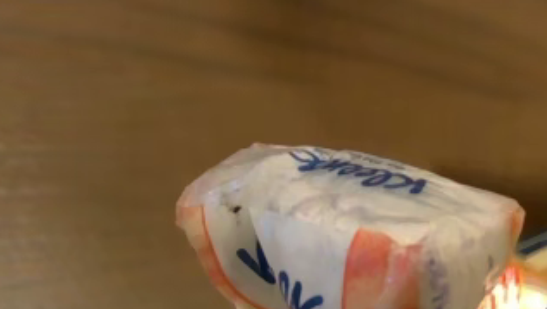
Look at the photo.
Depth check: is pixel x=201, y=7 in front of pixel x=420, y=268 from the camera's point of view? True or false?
false
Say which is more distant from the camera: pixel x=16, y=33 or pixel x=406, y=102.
pixel x=406, y=102
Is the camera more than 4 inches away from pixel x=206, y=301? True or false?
true
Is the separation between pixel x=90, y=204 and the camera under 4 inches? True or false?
false
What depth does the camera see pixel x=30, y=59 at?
around 8.4 inches
